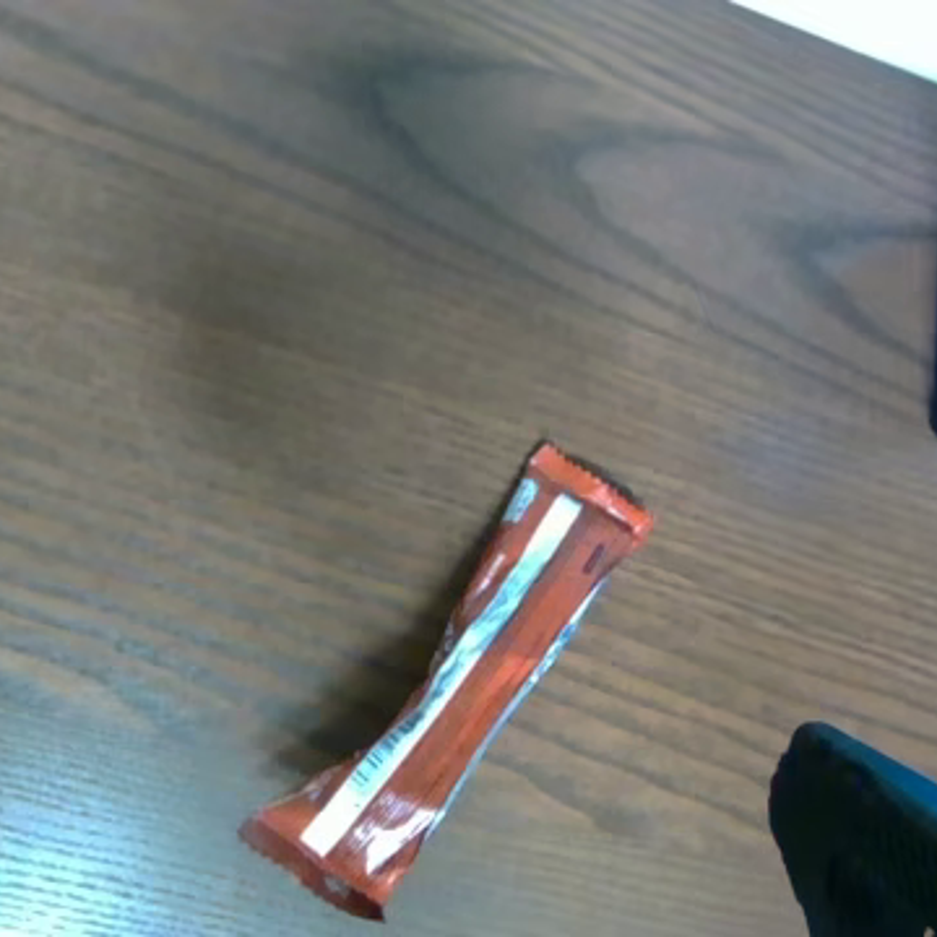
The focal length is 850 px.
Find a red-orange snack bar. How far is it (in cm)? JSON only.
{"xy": [342, 831], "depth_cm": 25.6}
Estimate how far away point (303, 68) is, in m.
0.326
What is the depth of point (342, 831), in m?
0.256
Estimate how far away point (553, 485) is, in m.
0.312
